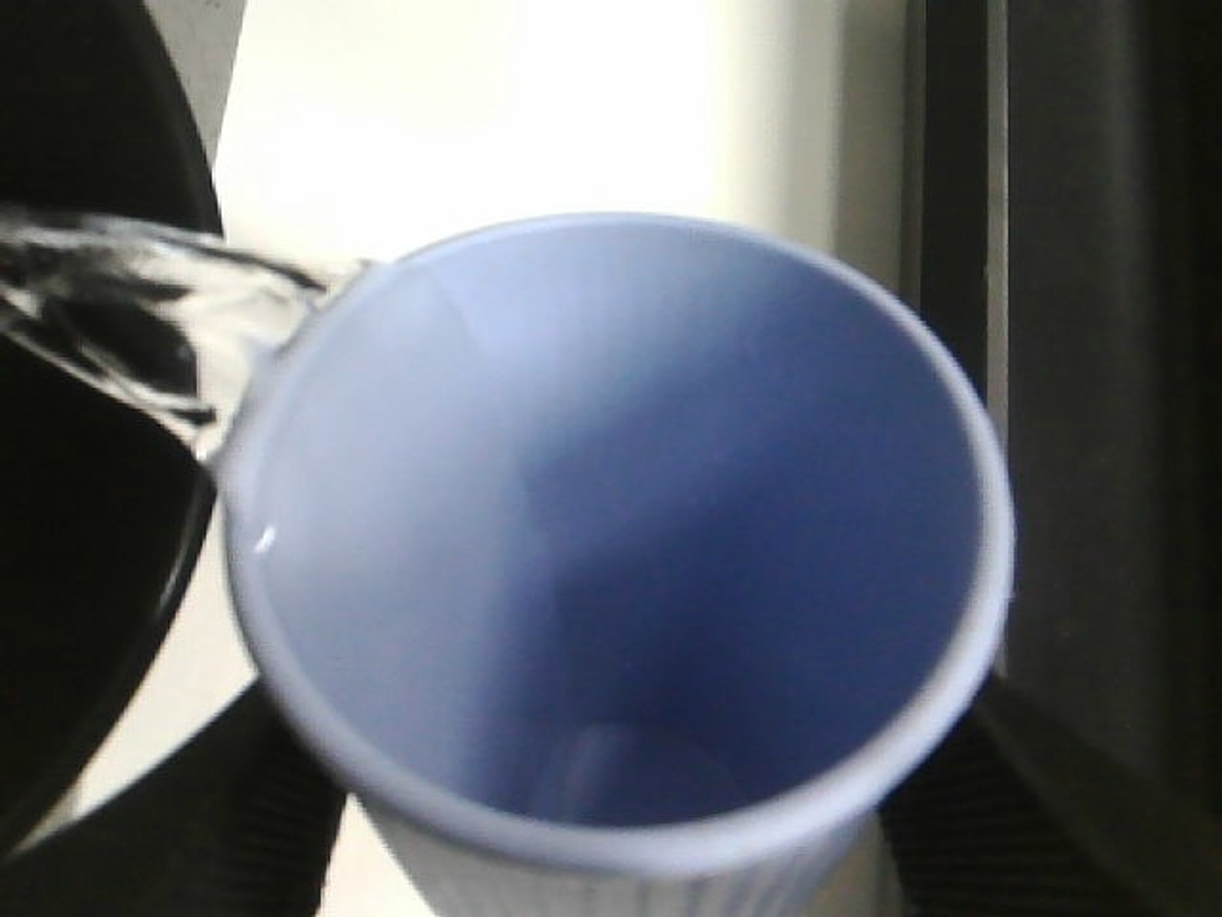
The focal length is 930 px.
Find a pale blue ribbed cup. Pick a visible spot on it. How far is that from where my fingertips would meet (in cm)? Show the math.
Where the fingertips would meet: pixel (623, 692), depth ≈ 11.7 cm
Pale blue ribbed cup: pixel (621, 526), depth ≈ 16.3 cm
Ahead = object depth − fingertip depth = 16.3 − 11.7 = 4.6 cm
Right of the fingertips ≈ 0.0 cm
Down from the fingertips ≈ -1.7 cm
Distance = √(ahead² + right² + down²) = √(4.6² + 0.0² + (-1.7)²) = 4.9 cm
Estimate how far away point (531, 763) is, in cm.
16.8
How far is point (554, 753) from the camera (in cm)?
17.5
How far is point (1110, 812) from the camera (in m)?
0.073
